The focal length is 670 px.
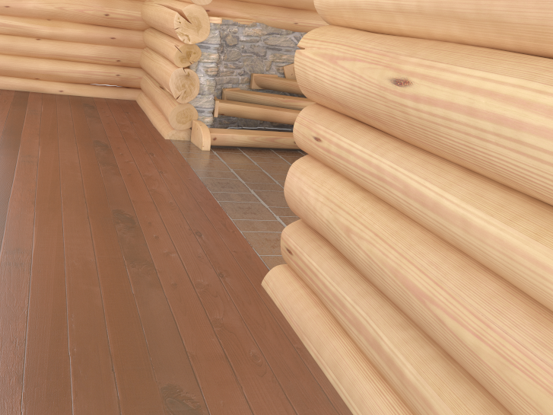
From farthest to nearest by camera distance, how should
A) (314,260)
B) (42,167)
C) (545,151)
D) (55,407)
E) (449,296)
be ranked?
(42,167) → (314,260) → (55,407) → (449,296) → (545,151)

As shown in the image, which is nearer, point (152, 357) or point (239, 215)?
point (152, 357)

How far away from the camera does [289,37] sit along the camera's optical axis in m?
9.86

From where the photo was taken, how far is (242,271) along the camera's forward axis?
450 centimetres

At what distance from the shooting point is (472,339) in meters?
2.27

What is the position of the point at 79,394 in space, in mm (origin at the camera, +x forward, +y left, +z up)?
(2886, 855, -809)

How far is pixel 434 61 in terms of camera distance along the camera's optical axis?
269 cm

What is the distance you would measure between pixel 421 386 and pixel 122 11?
9328 millimetres

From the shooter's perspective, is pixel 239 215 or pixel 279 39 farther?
pixel 279 39

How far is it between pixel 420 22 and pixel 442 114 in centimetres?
66

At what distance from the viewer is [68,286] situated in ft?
12.9

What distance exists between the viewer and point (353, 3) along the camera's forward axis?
11.7 feet

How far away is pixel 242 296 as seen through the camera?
410 centimetres

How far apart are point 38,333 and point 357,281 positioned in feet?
5.33

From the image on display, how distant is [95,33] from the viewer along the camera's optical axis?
10676 mm

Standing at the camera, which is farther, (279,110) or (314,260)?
(279,110)

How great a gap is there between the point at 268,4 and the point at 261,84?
1095 millimetres

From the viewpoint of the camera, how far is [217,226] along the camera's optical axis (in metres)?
5.35

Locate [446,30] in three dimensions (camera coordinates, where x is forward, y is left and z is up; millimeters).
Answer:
(2803, -697, 721)

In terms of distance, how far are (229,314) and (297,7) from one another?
6819mm

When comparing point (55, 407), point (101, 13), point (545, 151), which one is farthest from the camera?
point (101, 13)

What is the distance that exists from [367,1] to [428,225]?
131cm

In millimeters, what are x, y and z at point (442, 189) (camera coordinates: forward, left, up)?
(2589, -633, 69)
